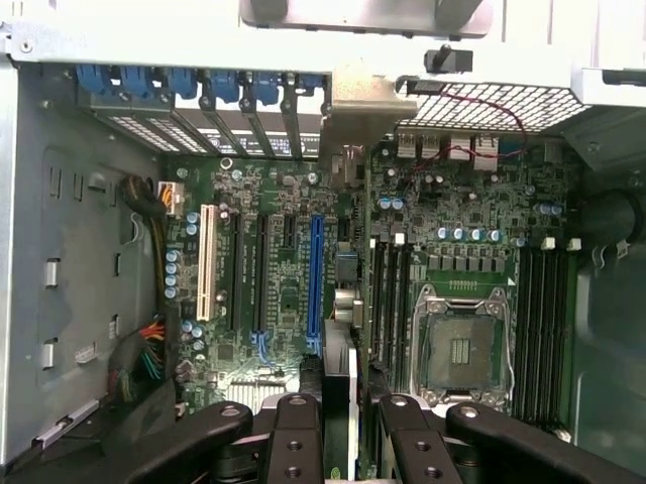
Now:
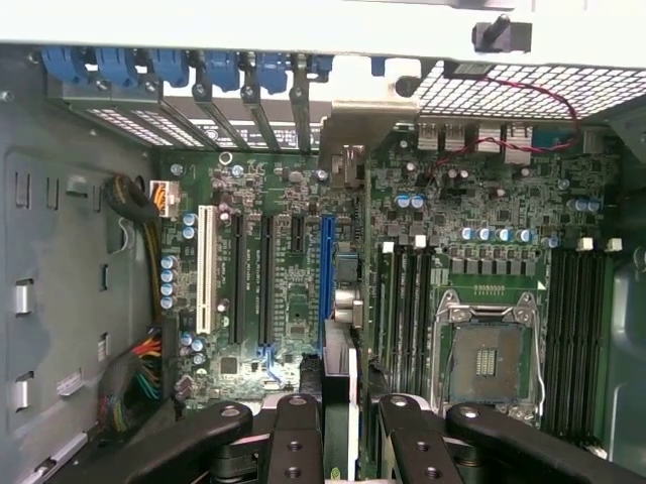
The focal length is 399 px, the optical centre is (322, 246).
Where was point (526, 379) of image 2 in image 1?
[497, 368]
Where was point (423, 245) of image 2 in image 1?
[402, 242]
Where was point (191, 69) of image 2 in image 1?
[198, 84]
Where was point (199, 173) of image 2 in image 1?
[202, 177]
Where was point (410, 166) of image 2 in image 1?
[391, 172]
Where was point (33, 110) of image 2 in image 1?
[66, 116]
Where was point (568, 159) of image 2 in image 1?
[534, 167]
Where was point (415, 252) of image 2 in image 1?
[395, 249]
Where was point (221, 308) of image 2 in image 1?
[219, 298]
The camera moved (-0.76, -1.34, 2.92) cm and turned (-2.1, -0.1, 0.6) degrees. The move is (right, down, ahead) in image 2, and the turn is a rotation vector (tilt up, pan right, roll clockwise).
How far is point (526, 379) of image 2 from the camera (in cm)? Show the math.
In image 1: (497, 368)
Lens distortion: small
With the camera's turn undone = (497, 368) rotated by (2.1, 0.1, -0.6) degrees = (497, 350)
Shift in x = 497 - 526 = -29 px
Pixels from centre = 497 - 322 = 175 px
Depth = (focal length × move right - pixels from centre × move ahead) / shift = (399 × (-0.76) - 175 × 2.92) / (-29) = (-303.24 - 511) / (-29) = -814.24 / (-29) = 28.1 cm
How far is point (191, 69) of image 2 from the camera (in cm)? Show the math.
In image 1: (198, 84)
Lens distortion: small
With the camera's turn undone = (198, 84) rotated by (2.1, 0.1, -0.6) degrees = (195, 68)
Shift in x = 195 - 191 = 4 px, too small to triangulate
Estimated depth ≈ 16.2 cm
